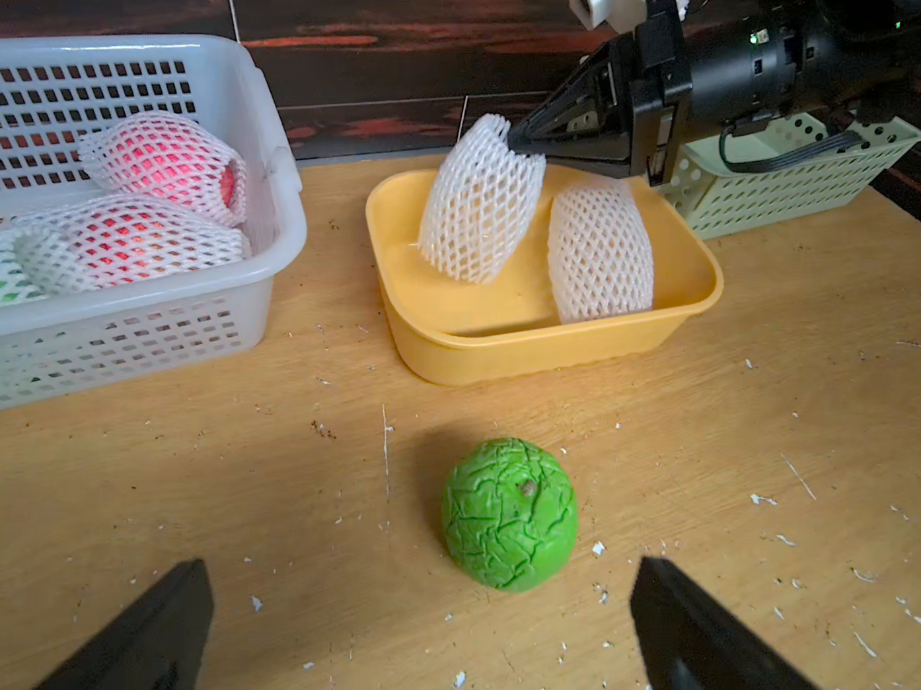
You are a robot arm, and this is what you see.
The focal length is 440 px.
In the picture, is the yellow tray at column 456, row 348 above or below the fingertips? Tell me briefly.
The yellow tray at column 456, row 348 appears above the fingertips in the picture.

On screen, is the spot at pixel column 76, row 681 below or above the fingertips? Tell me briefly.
The spot at pixel column 76, row 681 appears below the fingertips in the picture.

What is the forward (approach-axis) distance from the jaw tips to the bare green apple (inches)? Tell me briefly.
Roughly 3.4 inches ahead of the tips.

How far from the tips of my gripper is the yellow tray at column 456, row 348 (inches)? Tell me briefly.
6.8 inches in a straight line.

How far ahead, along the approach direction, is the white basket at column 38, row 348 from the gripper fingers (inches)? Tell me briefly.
Estimated 5.2 inches.

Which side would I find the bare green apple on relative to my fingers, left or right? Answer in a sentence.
I'm going with right.

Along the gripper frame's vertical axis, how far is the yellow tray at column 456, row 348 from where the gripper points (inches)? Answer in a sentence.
It's 1.5 inches down.

